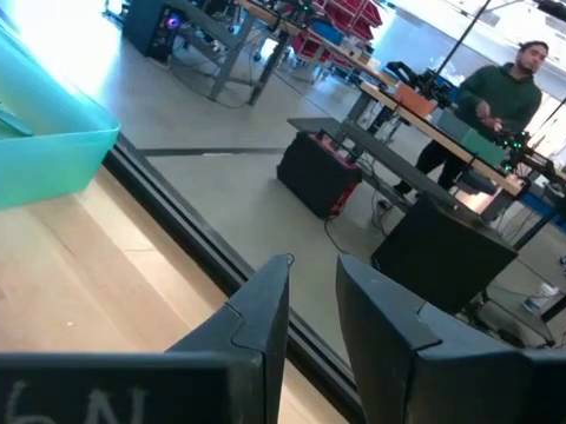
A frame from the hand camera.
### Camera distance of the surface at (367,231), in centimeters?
275.9 cm or so.

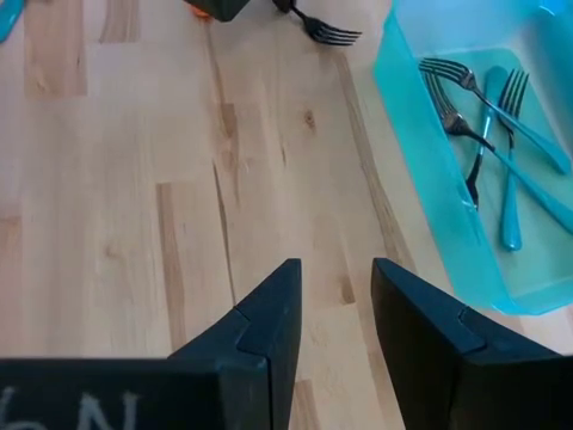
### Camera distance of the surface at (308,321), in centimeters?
27.6 cm or so.

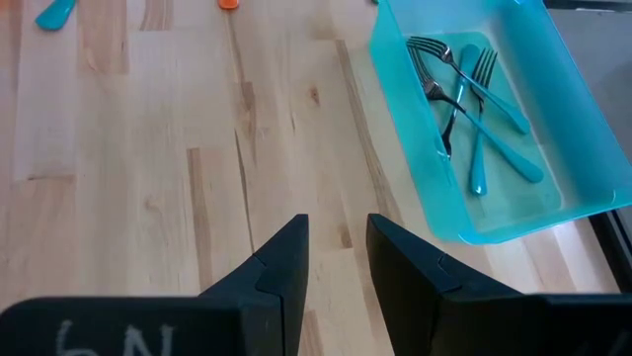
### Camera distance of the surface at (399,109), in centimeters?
31.8 cm or so.

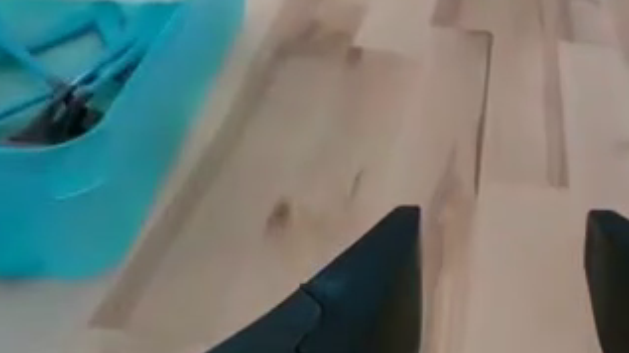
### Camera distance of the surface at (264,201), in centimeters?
29.6 cm or so.

